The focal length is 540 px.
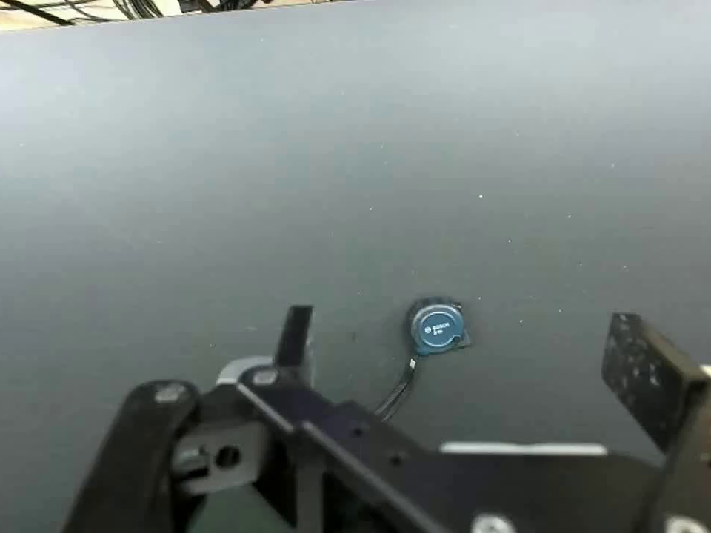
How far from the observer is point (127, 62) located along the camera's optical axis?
0.564m

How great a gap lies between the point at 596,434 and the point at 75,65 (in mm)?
712

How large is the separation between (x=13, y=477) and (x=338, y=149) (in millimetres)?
551

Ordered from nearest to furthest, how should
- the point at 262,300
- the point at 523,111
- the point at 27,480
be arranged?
the point at 523,111 → the point at 262,300 → the point at 27,480

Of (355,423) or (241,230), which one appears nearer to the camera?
(355,423)

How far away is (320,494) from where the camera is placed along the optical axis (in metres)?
0.099

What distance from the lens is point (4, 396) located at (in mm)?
636

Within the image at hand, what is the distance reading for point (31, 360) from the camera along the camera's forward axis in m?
0.628

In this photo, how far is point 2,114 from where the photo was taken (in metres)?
0.573

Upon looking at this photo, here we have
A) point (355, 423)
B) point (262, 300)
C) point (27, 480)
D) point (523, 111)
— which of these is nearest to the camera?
point (355, 423)

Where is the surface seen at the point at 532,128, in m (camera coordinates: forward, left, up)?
(0.578, -0.189, 0.147)

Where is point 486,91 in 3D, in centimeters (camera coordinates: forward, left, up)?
(57.0, -13.8, 18.4)

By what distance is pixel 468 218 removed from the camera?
59.7 centimetres

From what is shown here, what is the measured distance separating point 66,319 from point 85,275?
0.188ft

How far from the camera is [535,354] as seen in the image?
0.628m

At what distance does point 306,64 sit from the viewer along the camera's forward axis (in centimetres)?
56.4

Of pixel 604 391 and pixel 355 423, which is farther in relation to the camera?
pixel 604 391

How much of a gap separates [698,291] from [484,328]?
24.5 cm

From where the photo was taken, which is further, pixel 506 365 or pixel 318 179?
pixel 506 365

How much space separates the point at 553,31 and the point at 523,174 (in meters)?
0.147

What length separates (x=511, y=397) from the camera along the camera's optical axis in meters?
0.638

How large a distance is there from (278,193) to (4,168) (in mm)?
292

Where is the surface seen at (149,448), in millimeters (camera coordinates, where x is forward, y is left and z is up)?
(92, 35, -31)
